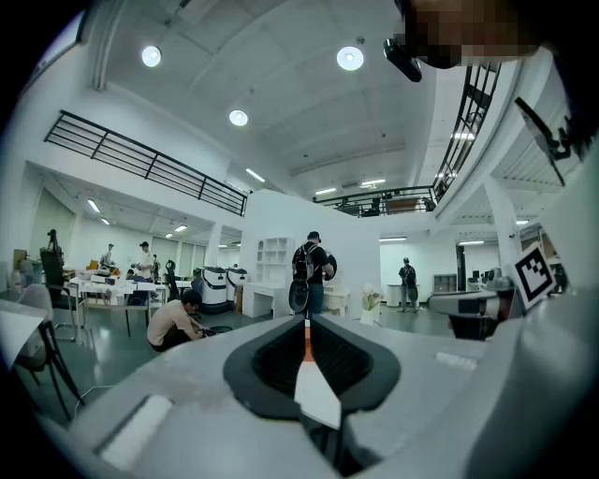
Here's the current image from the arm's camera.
d(the surface at <243, 166>, the surface at <386, 252>) ... 570 cm
true distance the surface at <340, 143> to the surface at <234, 252> ... 685 cm
depth to the surface at <328, 247> ... 277 cm
the surface at <190, 248> to the surface at <362, 248> straight line ... 799 cm
deeper object, the surface at <386, 252> vs the surface at <234, 252> ... the surface at <234, 252>
the surface at <340, 143> distance to camera ... 437 cm
deeper object, the surface at <243, 166> vs the surface at <190, 248> ... the surface at <190, 248>
the surface at <362, 248> camera range ... 247 cm
